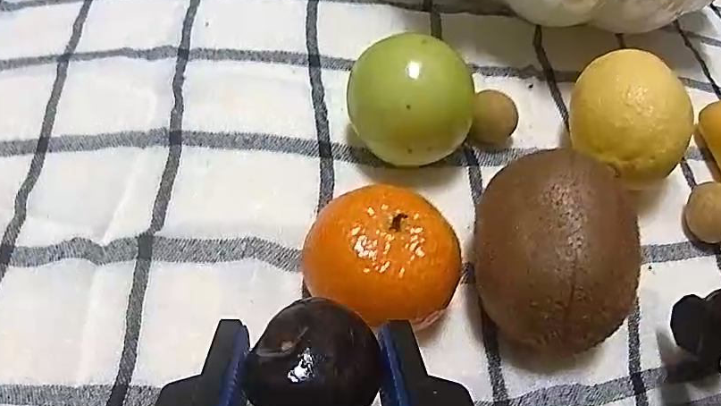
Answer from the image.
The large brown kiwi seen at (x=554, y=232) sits 14.7 centimeters from the camera.
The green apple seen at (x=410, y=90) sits 18.3 centimeters from the camera.
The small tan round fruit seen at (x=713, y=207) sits 18.7 centimeters from the camera.
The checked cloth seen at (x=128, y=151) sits 21.0 centimeters from the camera.
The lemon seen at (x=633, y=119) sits 17.9 centimeters from the camera.
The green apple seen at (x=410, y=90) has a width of 4.5 centimeters.
